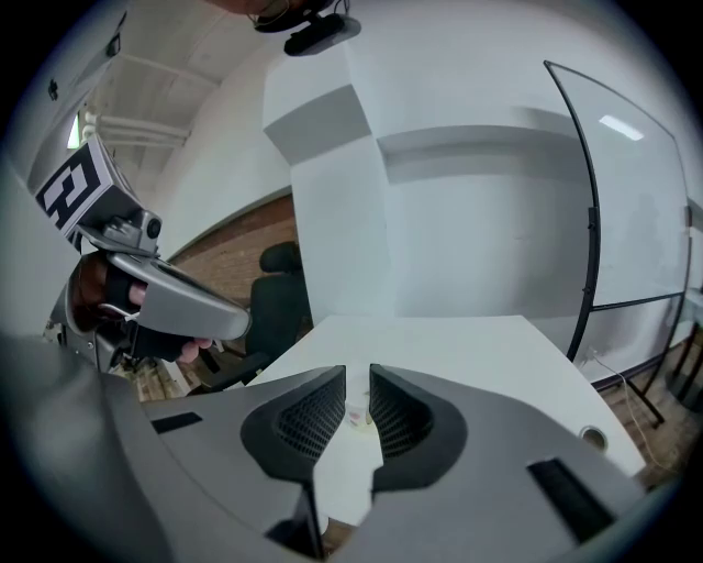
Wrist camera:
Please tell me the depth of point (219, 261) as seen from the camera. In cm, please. Estimated at 131.3 cm.
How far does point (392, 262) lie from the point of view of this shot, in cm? The depth is 64.0 cm.
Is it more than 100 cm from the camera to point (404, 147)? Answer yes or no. no
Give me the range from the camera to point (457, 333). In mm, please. Approximately 461 mm.
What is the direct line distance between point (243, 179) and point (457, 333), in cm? Straight line: 135.4 cm.
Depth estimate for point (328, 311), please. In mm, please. 758 mm.
